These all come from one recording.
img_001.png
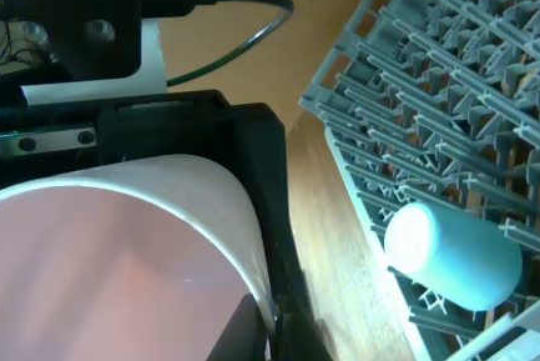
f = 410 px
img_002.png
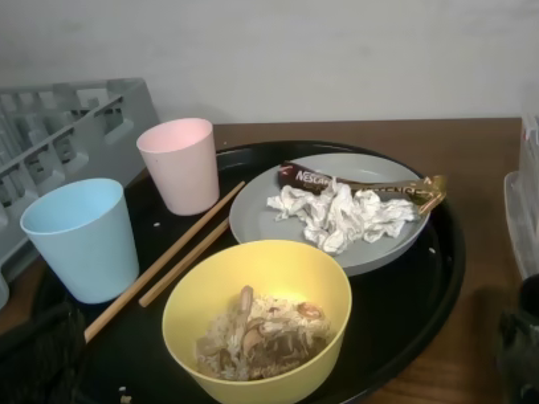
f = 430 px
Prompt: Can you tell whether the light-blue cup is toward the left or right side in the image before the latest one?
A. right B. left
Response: A

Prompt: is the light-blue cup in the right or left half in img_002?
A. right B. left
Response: B

